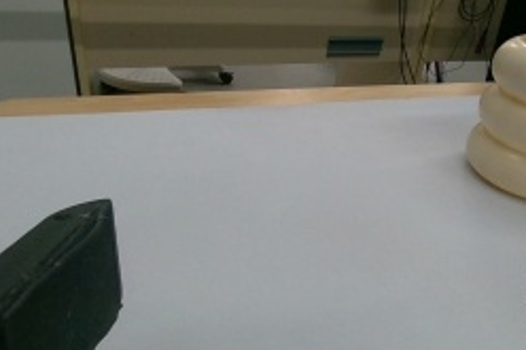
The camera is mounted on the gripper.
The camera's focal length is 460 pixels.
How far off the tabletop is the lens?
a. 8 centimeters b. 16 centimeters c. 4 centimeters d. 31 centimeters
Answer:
b. 16 centimeters
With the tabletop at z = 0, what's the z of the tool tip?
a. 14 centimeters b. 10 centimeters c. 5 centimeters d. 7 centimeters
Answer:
b. 10 centimeters
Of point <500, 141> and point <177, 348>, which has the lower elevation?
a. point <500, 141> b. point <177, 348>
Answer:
b. point <177, 348>
